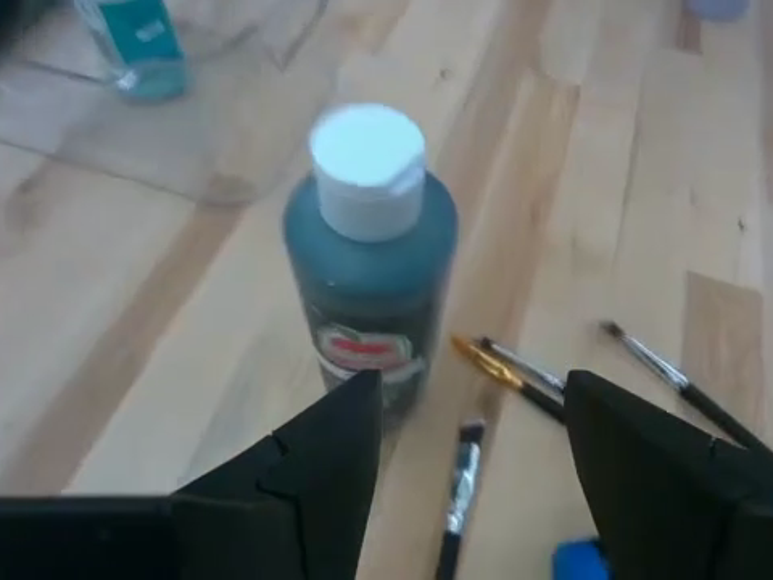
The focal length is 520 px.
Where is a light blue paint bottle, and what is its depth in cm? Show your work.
Position in the image: (129, 23)
Edge pixels: (107, 57), (172, 26)
Size in pixels = sqrt((172 - 107)^2 + (57 - 26)^2) = 72 px
Real size: about 4.4 cm
Distance = focal length * real size / size in pixels = 520 * 4.4 / 72 = 31.8 cm
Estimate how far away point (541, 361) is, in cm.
27.8
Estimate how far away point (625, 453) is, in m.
0.082
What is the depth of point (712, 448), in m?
0.072
